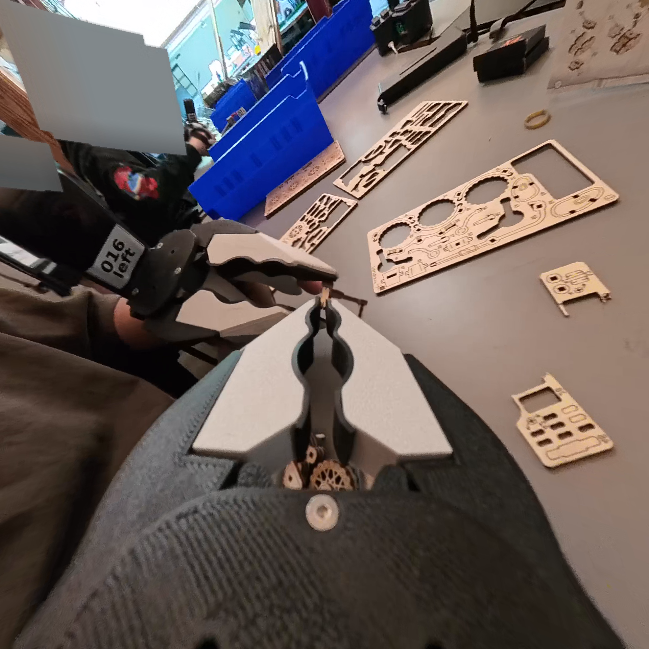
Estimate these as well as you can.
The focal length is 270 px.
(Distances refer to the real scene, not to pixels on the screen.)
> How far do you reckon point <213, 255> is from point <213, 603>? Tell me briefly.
The straight-line distance between point <213, 255> and point <213, 603> is 18.2 centimeters.
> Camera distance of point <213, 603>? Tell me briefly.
The range from the camera to point <213, 603> is 4.0 centimeters.
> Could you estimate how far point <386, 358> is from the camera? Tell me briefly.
The distance between the lens and point <386, 358> is 9.3 centimeters.
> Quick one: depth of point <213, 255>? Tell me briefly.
The range from the camera to point <213, 255> is 18.7 centimeters.
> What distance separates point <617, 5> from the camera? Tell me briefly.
The range from the camera to point <617, 5> is 19.3 centimeters.
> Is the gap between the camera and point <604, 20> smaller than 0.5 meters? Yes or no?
yes
